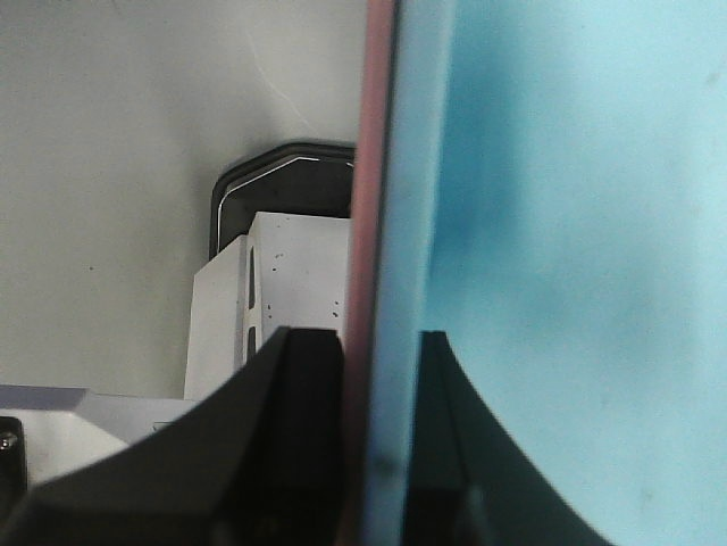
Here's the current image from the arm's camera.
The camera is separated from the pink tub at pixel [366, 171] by 9.8 cm.
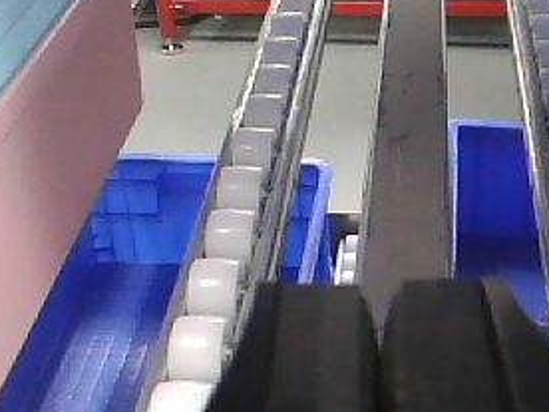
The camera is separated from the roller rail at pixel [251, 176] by 48.8 cm.
